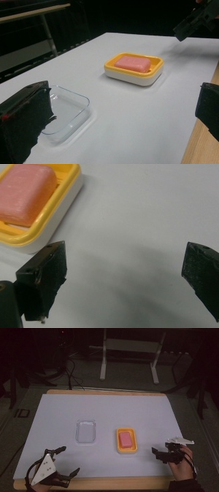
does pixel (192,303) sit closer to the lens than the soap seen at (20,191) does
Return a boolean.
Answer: true
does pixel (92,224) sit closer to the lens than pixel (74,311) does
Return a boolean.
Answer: false
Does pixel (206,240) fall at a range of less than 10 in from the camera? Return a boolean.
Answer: true
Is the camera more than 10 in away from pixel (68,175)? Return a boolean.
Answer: false
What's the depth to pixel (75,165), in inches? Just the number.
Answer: 7.5
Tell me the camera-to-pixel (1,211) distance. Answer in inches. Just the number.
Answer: 6.5
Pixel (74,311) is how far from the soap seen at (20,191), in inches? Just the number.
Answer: 5.5
